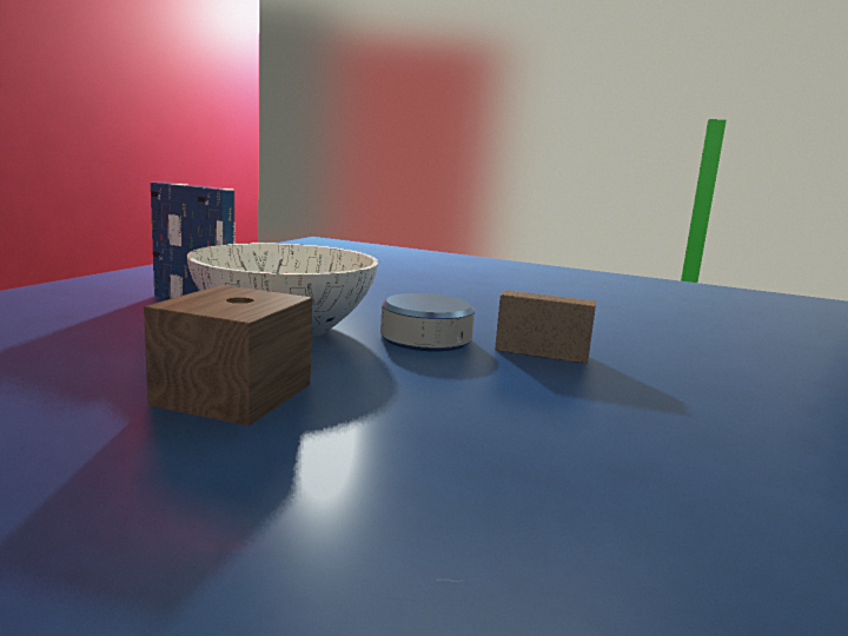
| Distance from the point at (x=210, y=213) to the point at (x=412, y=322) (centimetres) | 24.2 centimetres |
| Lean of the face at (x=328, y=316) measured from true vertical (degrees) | 39° |
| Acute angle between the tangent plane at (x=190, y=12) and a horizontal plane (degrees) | 90° |
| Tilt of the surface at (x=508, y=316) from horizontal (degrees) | 90° |
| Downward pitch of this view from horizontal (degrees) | 14° |
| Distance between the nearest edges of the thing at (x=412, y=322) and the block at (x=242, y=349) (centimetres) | 11.8 centimetres |
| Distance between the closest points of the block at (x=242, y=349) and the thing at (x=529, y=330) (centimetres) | 18.4 centimetres |
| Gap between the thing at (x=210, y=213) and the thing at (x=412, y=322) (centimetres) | 16.9 centimetres |
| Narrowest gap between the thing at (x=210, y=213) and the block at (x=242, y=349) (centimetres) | 18.3 centimetres |
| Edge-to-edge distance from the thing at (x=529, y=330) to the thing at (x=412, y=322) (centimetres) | 2.3 centimetres |
